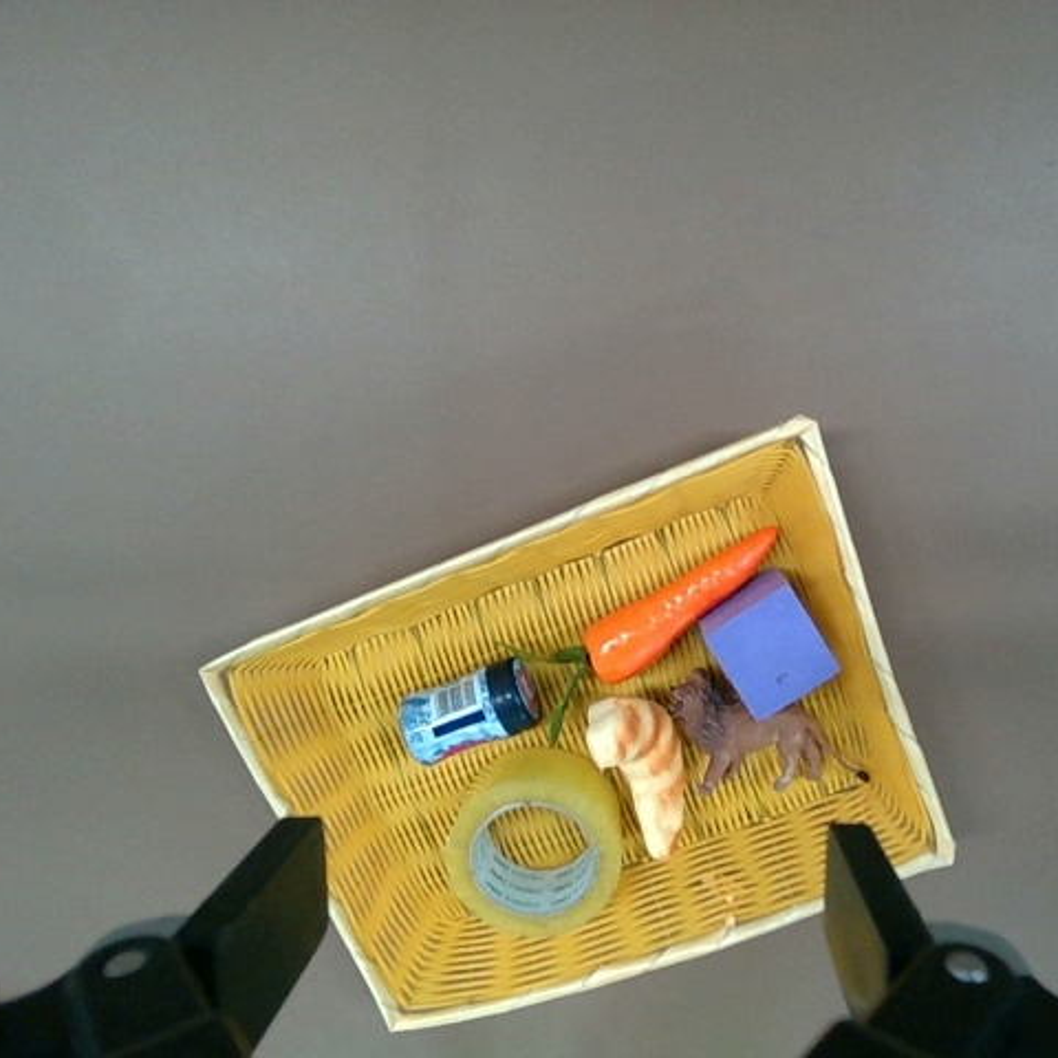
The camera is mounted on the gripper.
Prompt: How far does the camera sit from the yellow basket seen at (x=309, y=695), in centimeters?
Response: 55.9

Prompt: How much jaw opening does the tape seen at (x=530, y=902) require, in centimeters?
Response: 10.9

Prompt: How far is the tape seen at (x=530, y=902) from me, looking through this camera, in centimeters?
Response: 55.8

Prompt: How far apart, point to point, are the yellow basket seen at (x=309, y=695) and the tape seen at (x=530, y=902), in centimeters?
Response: 19.9

